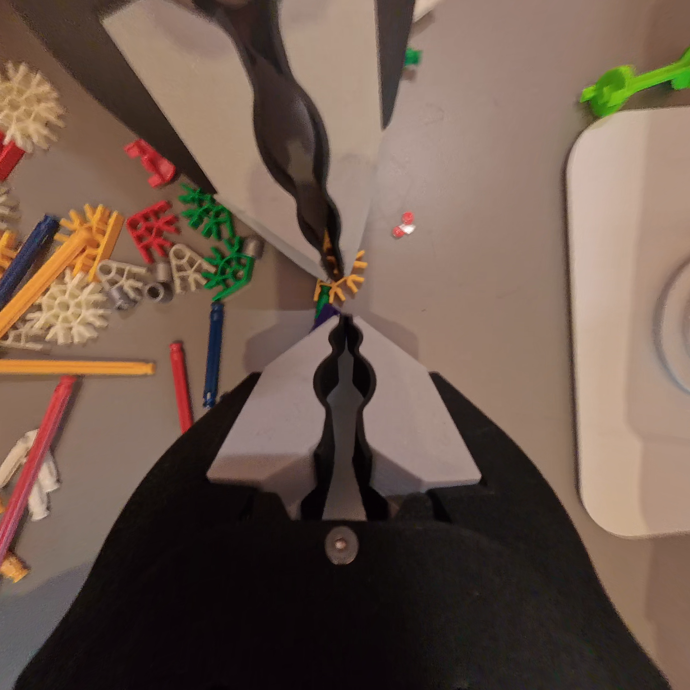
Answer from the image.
Query: please estimate depth for the short green rod at x=323, y=295
Reply in plain English.
Result: Its depth is about 0.152 meters.
Query: For my depth test, please say which of the point at x=666, y=560 and the point at x=122, y=99 is the farther object. Reply in plain English.
Result: The point at x=666, y=560 is the more distant one.
Query: In terms of depth, which comes first from the camera: the point at x=422, y=251 or the point at x=376, y=122? Reply in plain English.
Result: The point at x=376, y=122.
Query: How far away from the viewer does the point at x=289, y=135 sit? Reply in plain English.
Result: It's about 0.150 meters away.
Query: Find the distance between the point at x=526, y=262 and the short green rod at x=323, y=295. Reply in plain English.
Result: Just about 0.112 meters.
Query: I'd like the distance from the camera to the point at x=526, y=262. Reply in plain English.
Result: The point at x=526, y=262 sits about 0.157 meters away.
Query: Find the distance between the point at x=326, y=486 and the camera. Reply in plain English.
Result: The camera is 0.160 meters from the point at x=326, y=486.
Query: distance from the point at x=376, y=122 to the point at x=326, y=486? Reply in plain English.
Result: Somewhere around 0.165 meters.
